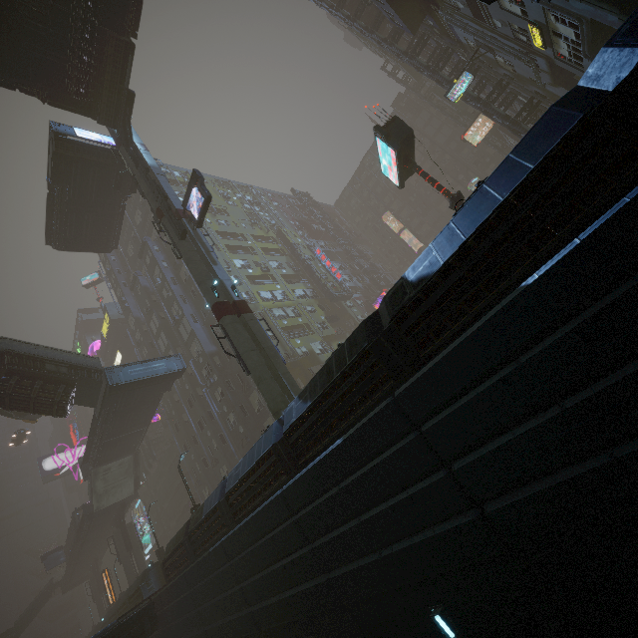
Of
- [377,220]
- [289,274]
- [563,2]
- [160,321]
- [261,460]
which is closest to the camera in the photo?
[261,460]

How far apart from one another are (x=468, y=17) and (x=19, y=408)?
40131 mm

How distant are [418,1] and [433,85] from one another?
32.7m

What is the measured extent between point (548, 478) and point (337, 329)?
139 feet

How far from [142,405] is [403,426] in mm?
29947

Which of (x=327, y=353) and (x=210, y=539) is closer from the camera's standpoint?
(x=210, y=539)

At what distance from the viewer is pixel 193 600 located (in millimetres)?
17000

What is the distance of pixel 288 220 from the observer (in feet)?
194

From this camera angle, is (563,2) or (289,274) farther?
(289,274)

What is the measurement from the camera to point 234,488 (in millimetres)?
13898

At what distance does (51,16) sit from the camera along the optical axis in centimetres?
1930

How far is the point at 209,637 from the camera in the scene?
52.7 ft

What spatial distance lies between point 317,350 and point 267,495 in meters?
26.3

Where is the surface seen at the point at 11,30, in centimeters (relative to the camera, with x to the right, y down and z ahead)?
(-1817, -1705, 1884)

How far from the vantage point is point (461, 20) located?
2078 centimetres

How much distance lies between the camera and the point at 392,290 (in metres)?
8.38

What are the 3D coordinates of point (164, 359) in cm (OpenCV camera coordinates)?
(-1342, 352, 2780)

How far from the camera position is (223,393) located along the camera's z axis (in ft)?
104

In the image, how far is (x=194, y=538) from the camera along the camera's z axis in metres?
17.3

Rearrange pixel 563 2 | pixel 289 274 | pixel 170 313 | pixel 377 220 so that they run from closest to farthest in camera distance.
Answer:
1. pixel 563 2
2. pixel 170 313
3. pixel 289 274
4. pixel 377 220

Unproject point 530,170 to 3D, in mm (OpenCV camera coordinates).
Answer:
(3821, -2670, 5754)

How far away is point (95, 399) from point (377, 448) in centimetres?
2668

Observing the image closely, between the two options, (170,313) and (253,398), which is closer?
(253,398)
